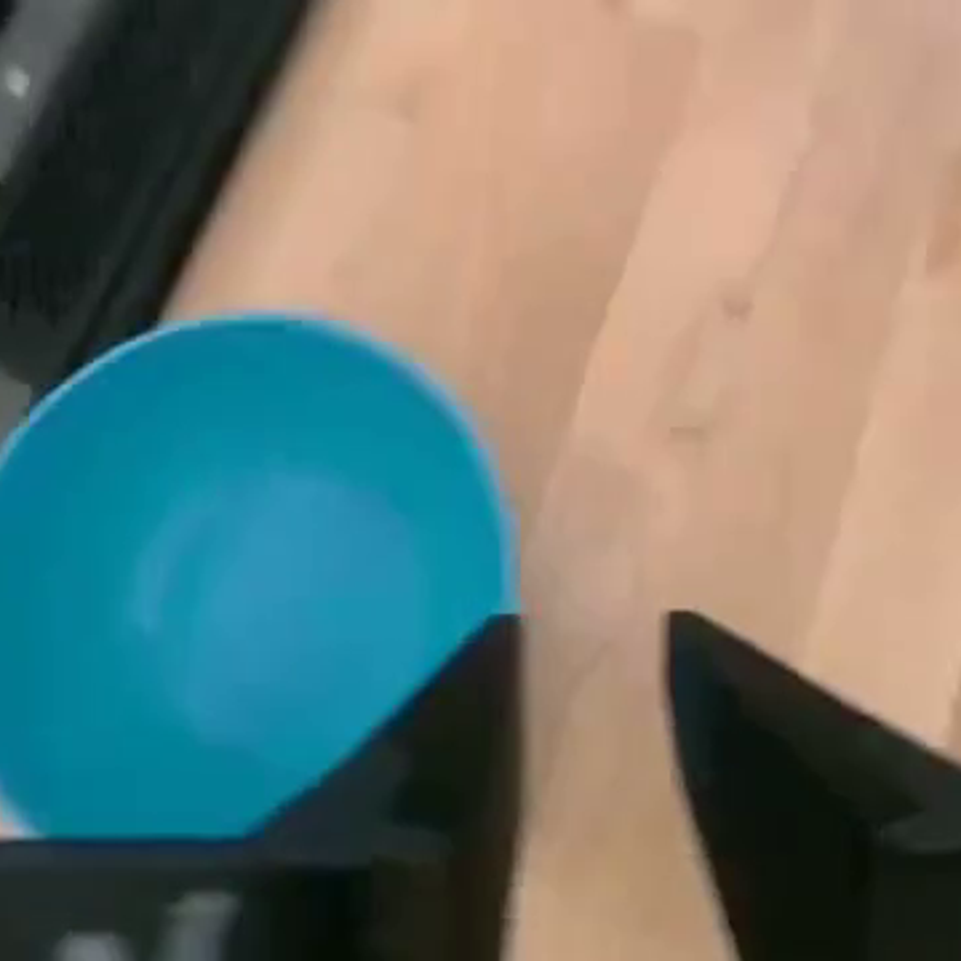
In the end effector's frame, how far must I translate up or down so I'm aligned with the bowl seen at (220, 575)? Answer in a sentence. Go 62 mm down.
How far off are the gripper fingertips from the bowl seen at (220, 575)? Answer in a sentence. I'd put it at 189 mm.
